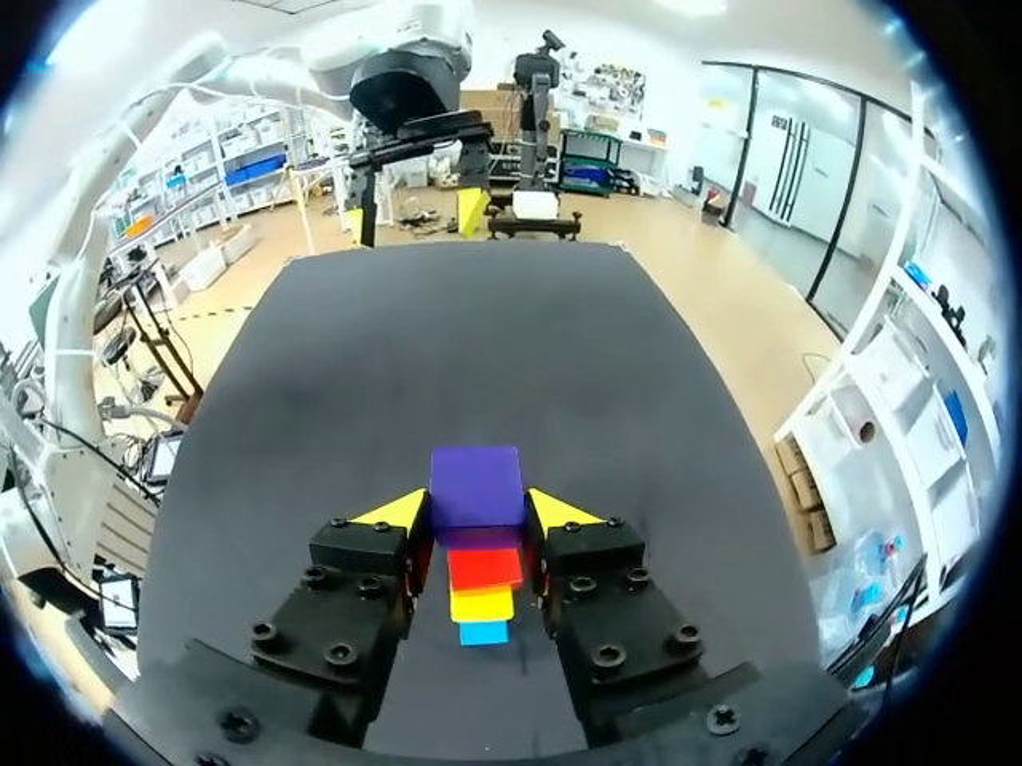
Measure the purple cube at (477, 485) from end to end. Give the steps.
Real size ~ 2.9 cm
Edges: (430, 488), (521, 484)
Apparent size = sqrt((521 - 430)**2 + (488 - 484)**2) = 91 px
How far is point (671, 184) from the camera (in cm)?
379.0
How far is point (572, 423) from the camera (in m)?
0.322
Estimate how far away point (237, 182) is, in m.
2.822
